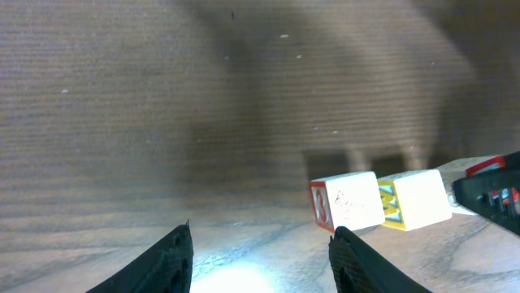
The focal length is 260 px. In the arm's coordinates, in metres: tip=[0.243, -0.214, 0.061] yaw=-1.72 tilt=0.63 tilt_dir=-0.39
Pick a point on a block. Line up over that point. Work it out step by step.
Block: at (347, 206)
Going straight down, the gripper lands at: (241, 217)
Error right in the image ≈ 0.055 m
Error up in the image ≈ 0.009 m
Image right, in the arm's axes = (cos(yaw), sin(yaw)) = (cos(-1.72), sin(-1.72)) = (-0.149, -0.989)
Image up, in the arm's axes = (-sin(yaw), cos(yaw)) = (0.989, -0.149)
Move = error right × image right + error up × image up = 0.055 × (-0.149, -0.989) + 0.009 × (0.989, -0.149) = (0.001, -0.056) m
Goal = tip + move = (0.243, -0.214) + (0.001, -0.056) = (0.244, -0.270) m
Distance to move = √(0.001² + (-0.056)²) = 0.056 m
Lined up before moving (within 0.02 m)? 0.056 ≥ 0.02, so no
